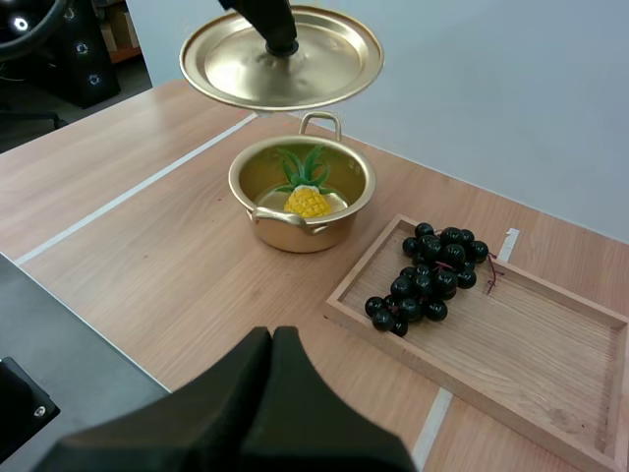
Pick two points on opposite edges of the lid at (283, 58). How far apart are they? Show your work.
True span ≈ 16.7 cm
Endpoints: (183, 70), (382, 48)
Span in pixels = √((382 - 183)² + (70 - 48)²) = 200 px
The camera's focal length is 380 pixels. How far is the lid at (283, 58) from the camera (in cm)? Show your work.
Distance from the camera = focal length × true span / span in pixels = 380 × 16.7 / 200 = 31.7 cm
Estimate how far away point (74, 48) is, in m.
1.778
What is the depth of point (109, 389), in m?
1.032
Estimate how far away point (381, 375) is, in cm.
34.5
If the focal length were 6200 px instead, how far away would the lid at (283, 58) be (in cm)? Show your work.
Distance from the camera = focal length × true span / span in pixels = 6200 × 16.7 / 200 = 517.7 cm
